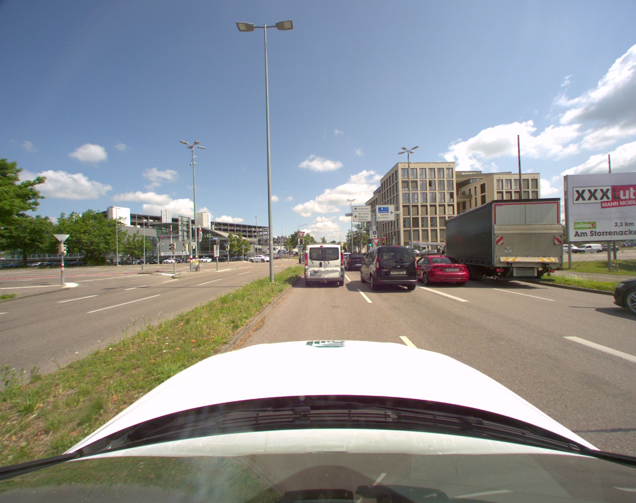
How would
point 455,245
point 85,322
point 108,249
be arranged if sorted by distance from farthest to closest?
point 108,249
point 455,245
point 85,322

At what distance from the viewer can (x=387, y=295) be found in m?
8.63

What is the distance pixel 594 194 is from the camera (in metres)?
15.1

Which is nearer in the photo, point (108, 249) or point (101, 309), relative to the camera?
point (101, 309)

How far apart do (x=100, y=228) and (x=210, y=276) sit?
55361 millimetres

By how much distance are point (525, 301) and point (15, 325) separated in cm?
1408

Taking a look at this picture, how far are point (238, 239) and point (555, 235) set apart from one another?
5399 cm

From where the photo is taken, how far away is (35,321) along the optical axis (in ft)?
20.9

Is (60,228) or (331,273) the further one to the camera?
(60,228)

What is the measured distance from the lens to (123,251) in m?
51.3

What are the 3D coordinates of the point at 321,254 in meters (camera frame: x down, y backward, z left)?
(0.24, -12.85, 0.07)

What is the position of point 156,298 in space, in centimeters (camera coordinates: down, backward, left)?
(184, -928, 647)

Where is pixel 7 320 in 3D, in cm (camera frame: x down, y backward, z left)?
(196, -675, 893)

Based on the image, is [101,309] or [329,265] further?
[329,265]

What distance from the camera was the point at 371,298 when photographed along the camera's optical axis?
8063 millimetres

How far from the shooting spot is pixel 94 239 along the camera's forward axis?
50.9 meters

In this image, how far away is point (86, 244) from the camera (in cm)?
5160

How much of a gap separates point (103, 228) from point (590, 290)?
73.5 m

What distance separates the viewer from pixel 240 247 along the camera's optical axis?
55169 millimetres

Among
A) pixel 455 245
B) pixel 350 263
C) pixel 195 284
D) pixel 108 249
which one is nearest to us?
pixel 195 284

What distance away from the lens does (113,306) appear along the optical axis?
7.90 meters

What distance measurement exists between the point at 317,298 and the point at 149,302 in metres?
5.95

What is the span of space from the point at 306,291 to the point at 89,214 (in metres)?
66.1
